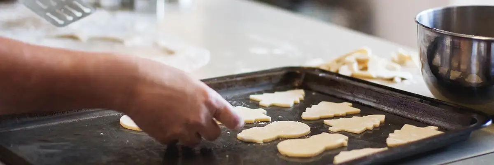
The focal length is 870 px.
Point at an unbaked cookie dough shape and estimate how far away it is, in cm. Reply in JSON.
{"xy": [311, 145], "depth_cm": 98.3}
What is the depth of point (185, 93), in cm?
90.0
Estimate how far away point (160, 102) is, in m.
0.885
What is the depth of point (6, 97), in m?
0.866
